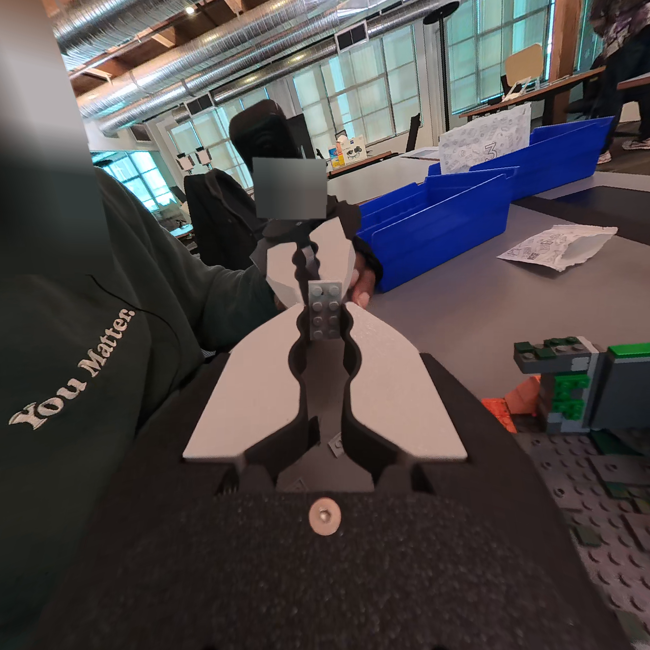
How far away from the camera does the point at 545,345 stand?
16.7cm

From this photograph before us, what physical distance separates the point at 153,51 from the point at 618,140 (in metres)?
6.293

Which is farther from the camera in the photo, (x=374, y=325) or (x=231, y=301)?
(x=231, y=301)

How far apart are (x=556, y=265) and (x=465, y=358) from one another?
0.186m

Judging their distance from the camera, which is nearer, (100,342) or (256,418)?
(256,418)

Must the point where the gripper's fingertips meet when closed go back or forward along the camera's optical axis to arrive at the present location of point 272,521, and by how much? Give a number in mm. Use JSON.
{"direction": "back", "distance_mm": 95}

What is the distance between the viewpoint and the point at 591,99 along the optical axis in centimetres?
269.4

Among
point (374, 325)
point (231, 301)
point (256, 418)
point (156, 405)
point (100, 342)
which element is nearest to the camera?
point (256, 418)

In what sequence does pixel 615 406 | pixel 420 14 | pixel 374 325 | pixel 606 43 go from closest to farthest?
pixel 374 325, pixel 615 406, pixel 606 43, pixel 420 14

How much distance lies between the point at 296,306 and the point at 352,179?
1516 mm

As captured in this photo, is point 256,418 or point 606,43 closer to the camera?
point 256,418

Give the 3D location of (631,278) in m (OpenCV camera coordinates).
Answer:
(0.334, -0.051, 0.297)

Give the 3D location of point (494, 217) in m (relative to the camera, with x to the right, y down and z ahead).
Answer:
(0.284, -0.181, 0.458)

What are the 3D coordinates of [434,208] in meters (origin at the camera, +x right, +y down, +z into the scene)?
(0.160, -0.170, 0.398)

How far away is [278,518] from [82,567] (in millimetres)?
34

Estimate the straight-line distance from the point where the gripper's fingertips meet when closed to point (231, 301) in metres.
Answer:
0.277

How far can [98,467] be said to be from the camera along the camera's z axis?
0.665 ft

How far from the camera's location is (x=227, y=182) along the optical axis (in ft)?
4.720

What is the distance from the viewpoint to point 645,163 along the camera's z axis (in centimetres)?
241.1

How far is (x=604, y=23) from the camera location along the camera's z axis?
92.96 inches

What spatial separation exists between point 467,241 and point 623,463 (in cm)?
37.8

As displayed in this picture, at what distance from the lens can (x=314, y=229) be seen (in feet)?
0.760

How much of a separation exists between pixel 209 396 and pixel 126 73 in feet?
20.395

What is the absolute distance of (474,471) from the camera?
6.0 cm

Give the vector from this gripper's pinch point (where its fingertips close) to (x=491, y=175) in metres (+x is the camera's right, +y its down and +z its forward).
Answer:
(0.287, -0.250, 0.327)

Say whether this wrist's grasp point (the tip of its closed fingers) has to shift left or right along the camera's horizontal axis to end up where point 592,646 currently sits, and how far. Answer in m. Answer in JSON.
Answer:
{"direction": "right", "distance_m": 0.036}

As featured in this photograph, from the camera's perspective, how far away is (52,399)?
0.190 meters
